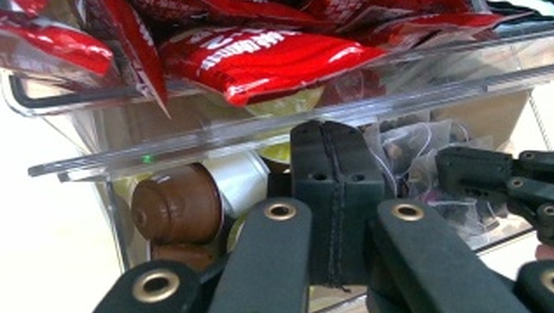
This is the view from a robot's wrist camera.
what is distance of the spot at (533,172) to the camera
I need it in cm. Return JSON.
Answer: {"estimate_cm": 19.6}
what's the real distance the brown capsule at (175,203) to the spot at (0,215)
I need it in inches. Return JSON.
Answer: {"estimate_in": 6.6}
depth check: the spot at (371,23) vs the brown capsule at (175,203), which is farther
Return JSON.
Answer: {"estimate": "brown capsule at (175,203)"}
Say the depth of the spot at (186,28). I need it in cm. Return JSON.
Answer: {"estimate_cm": 9.1}
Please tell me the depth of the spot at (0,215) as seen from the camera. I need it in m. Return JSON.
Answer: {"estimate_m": 0.280}
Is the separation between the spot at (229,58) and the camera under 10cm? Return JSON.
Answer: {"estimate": true}
